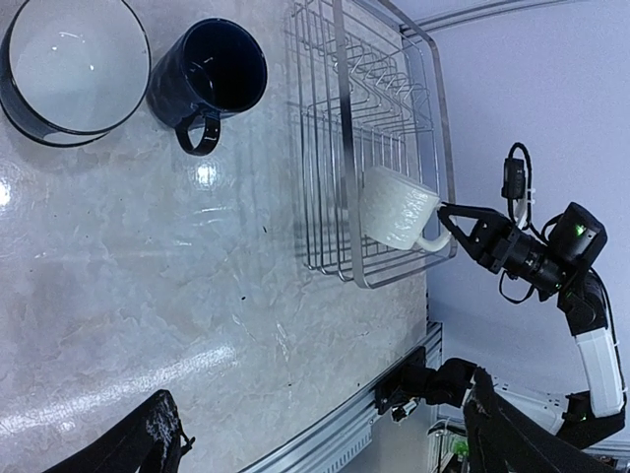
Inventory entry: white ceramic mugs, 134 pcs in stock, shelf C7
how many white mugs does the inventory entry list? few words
134 pcs
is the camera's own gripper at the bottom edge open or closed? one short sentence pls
The gripper is open.
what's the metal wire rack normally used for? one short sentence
It's normally used for holding dishes while they drain and dry.
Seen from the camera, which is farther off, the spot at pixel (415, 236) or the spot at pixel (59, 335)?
spot at pixel (415, 236)
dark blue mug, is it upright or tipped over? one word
Upright
